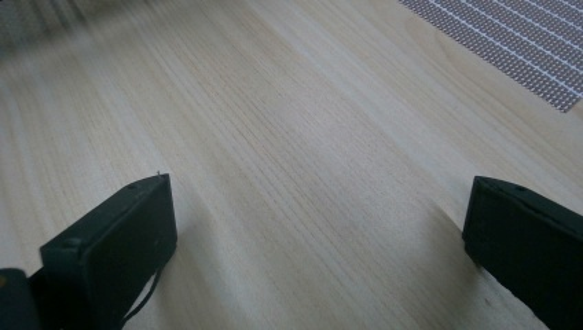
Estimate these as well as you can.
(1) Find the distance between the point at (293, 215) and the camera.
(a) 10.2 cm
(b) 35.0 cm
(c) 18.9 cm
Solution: a
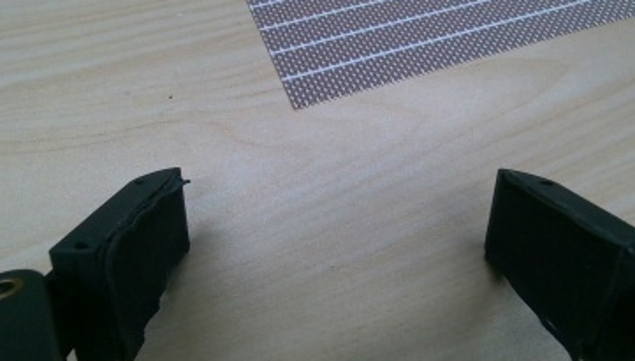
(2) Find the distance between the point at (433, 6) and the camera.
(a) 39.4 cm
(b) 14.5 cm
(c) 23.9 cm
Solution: b
